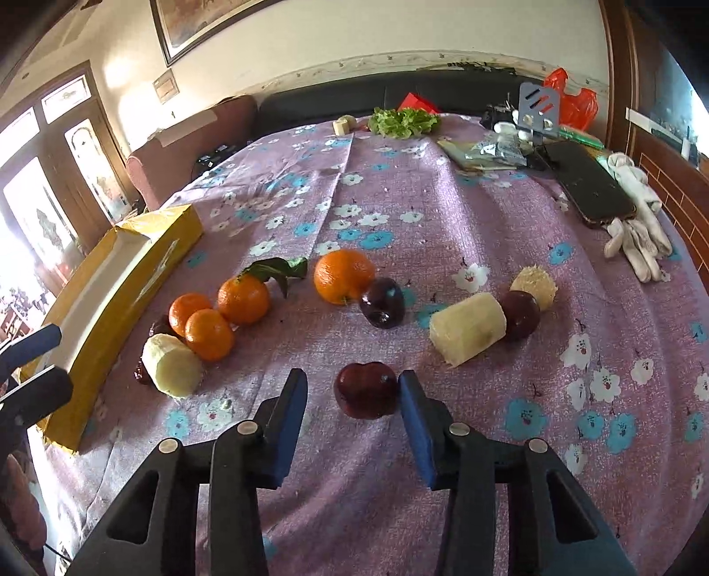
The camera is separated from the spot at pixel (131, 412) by 147 millimetres.
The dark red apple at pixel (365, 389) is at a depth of 116 millimetres.
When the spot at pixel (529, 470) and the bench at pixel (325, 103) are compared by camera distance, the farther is the bench at pixel (325, 103).
